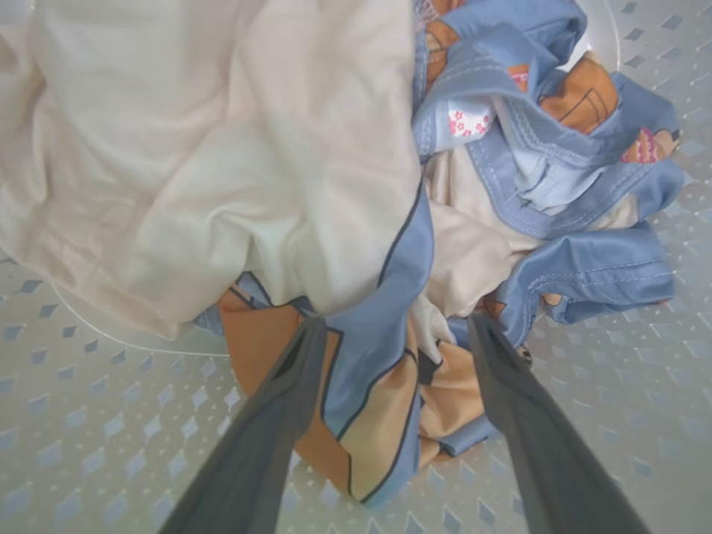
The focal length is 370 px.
| distance from the cream cloth located at column 177, row 149 to the spot at column 58, row 384 (cm) | 9 |
| distance camera to the spot at column 385, row 99 (cm) | 11 |
| distance from camera to the cream cloth located at column 177, row 149 (cm) | 12 |
| estimated depth of the spot at column 58, row 384 (cm) | 13 |
